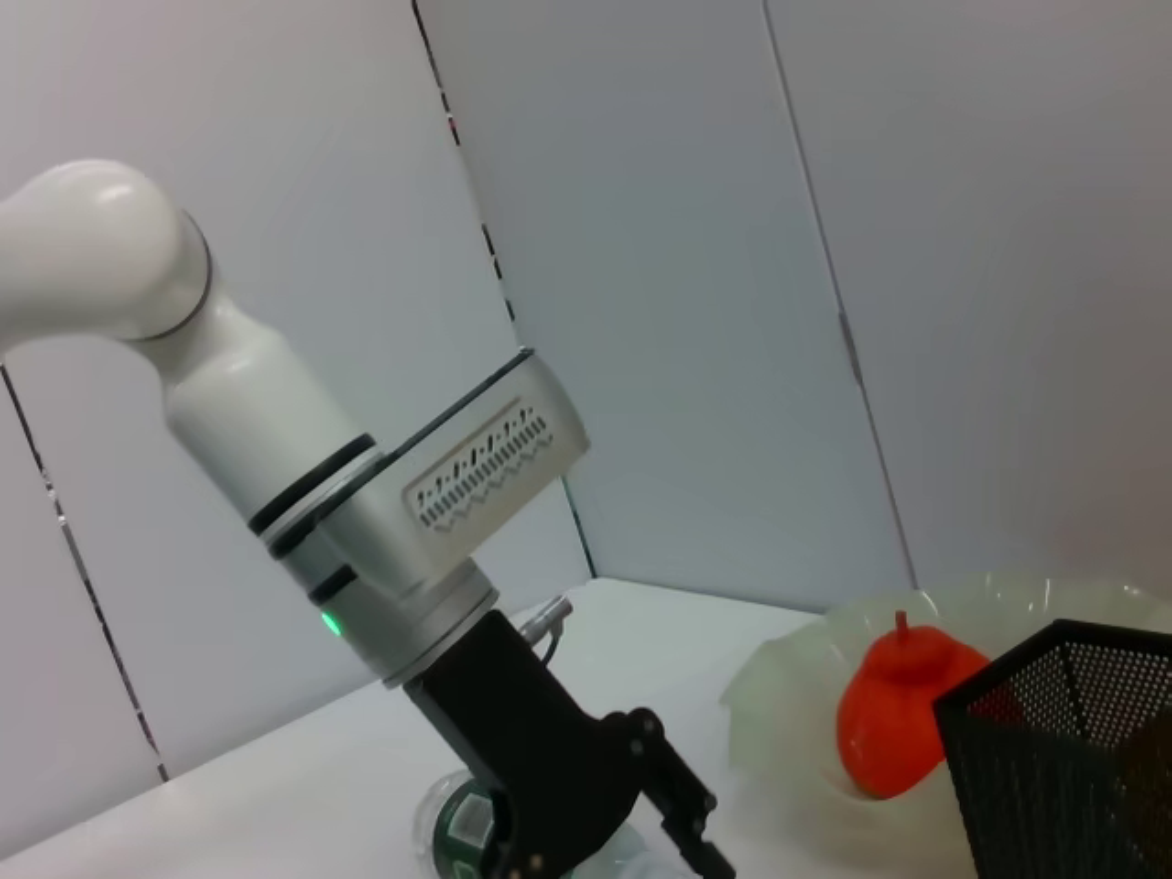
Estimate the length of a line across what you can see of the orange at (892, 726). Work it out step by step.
Real span ≈ 8.5 cm
Opposite edges: (859, 788), (944, 634)
Span in pixels = √((944 - 859)² + (788 - 634)²) = 176 px
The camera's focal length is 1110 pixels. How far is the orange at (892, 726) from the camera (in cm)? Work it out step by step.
Depth = focal length · real span / span in pixels = 1110 · 8.5 / 176 = 53.6 cm
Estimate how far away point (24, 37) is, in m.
0.81
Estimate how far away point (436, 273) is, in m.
0.97
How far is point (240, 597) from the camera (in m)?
0.90
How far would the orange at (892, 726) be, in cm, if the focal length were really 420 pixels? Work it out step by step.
Depth = focal length · real span / span in pixels = 420 · 8.5 / 176 = 20.3 cm
